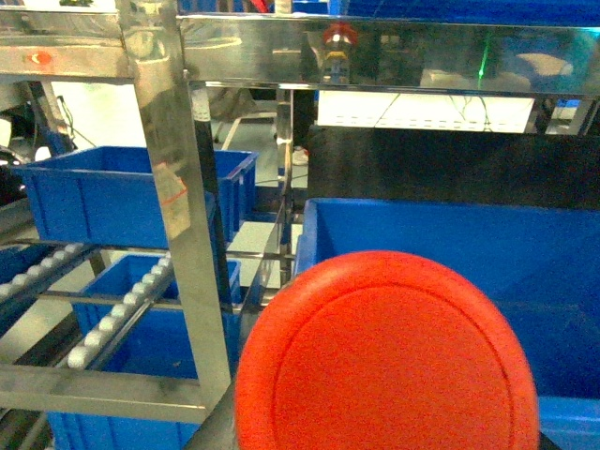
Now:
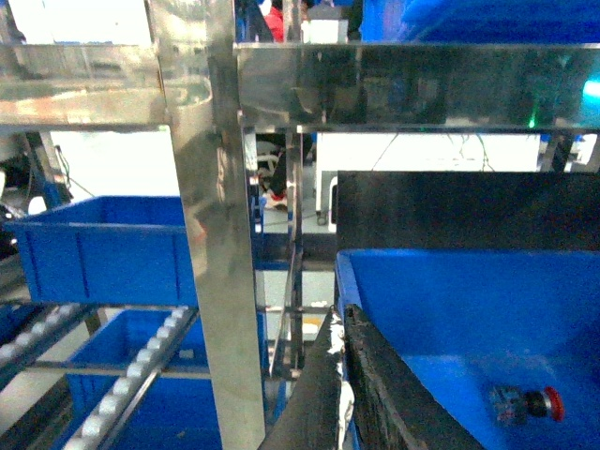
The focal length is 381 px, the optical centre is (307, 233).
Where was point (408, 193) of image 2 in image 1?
[372, 148]
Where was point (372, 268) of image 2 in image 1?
[338, 215]
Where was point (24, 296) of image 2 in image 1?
[34, 237]
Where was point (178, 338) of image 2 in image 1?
[171, 276]
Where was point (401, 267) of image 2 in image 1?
[364, 215]
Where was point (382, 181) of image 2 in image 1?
[349, 136]
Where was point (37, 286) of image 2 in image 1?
[45, 226]
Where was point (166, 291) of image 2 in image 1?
[161, 234]
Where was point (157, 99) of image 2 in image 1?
[121, 57]
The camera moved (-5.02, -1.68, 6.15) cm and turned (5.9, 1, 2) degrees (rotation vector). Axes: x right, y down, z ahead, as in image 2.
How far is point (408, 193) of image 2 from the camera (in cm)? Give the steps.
Same point in image 1: (372, 148)
Lens distortion: small
With the camera's turn undone = (372, 148) rotated by (-5.9, -1, -2) degrees = (362, 187)
Shift in x = 362 - 408 = -46 px
Pixels from centre = 362 - 307 = 55 px
Depth = (focal length · move right - pixels from centre · move ahead) / shift = (381 · (-5.02) - 55 · 6.15) / (-46) = (-1912.62 - 338.25) / (-46) = -2250.87 / (-46) = 48.9 cm
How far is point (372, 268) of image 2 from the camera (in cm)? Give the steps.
Same point in image 1: (338, 215)
Lens distortion: small
With the camera's turn undone = (338, 215) rotated by (-5.9, -1, -2) degrees = (331, 253)
Shift in x = 331 - 372 = -41 px
Pixels from centre = 331 - 307 = 24 px
Depth = (focal length · move right - pixels from centre · move ahead) / shift = (381 · (-5.02) - 24 · 6.15) / (-41) = (-1912.62 - 147.6) / (-41) = -2060.22 / (-41) = 50.2 cm
